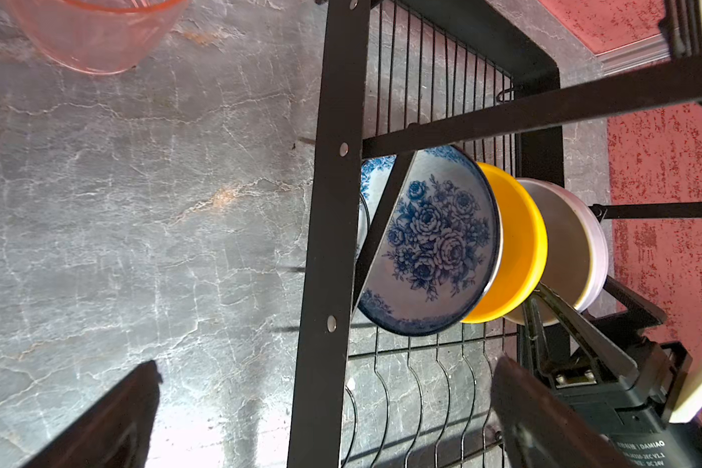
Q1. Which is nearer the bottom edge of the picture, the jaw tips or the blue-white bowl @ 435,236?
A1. The jaw tips

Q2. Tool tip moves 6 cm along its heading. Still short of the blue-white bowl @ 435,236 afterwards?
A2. Yes

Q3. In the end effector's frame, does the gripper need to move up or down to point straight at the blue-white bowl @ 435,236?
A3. Down

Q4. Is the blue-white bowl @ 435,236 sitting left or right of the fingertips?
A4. Right

